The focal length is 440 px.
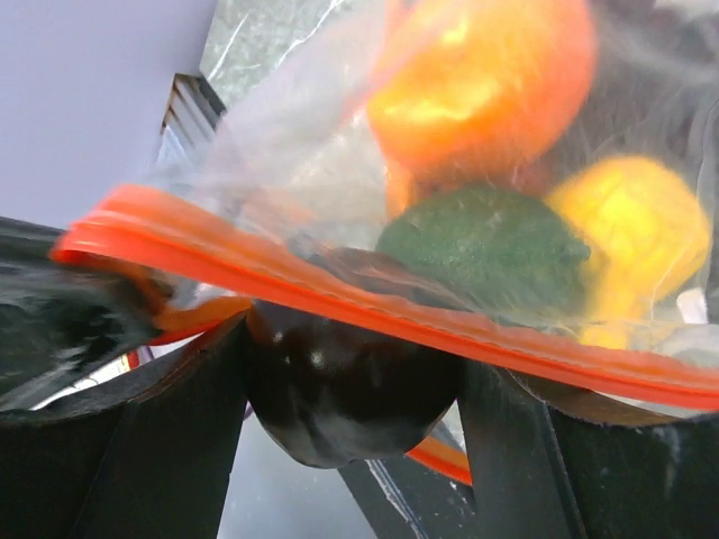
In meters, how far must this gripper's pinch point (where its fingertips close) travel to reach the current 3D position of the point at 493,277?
0.052

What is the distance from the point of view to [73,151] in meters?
0.563

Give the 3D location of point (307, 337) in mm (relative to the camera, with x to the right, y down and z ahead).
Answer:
(-16, 18, 113)

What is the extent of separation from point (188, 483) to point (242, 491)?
21.54 inches

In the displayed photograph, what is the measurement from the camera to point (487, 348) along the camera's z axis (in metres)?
0.105

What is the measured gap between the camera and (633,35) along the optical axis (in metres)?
0.218

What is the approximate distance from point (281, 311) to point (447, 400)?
0.172 ft

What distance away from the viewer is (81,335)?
0.074m

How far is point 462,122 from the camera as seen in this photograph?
0.164 metres

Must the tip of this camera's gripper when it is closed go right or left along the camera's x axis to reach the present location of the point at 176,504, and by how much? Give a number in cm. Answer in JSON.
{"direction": "left", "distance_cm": 3.2}

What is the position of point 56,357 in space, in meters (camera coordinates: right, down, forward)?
(-0.053, 0.015, 0.074)

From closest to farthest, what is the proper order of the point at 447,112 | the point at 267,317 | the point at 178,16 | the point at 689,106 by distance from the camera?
the point at 267,317 → the point at 447,112 → the point at 689,106 → the point at 178,16

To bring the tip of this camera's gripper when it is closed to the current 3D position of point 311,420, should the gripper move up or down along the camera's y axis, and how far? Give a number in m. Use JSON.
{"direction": "down", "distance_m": 0.021}

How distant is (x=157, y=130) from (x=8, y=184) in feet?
0.625

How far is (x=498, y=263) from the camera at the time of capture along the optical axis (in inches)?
6.13

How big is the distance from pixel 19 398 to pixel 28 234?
30mm

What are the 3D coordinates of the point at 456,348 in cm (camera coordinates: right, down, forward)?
(2.1, 1.9, 10.5)

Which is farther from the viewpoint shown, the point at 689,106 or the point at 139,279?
the point at 689,106

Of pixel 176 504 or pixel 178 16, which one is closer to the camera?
pixel 176 504

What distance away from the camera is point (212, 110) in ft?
1.730

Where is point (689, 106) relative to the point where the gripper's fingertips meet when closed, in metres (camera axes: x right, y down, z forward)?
(0.161, -0.097, 0.062)

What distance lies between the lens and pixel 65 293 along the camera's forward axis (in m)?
0.070

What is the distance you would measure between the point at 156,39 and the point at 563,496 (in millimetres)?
614

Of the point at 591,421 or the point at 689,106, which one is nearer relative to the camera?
the point at 591,421

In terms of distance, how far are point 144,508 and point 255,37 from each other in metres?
0.473

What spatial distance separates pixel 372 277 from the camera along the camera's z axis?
0.411 feet

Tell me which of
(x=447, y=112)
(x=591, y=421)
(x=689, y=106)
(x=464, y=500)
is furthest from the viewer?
(x=464, y=500)
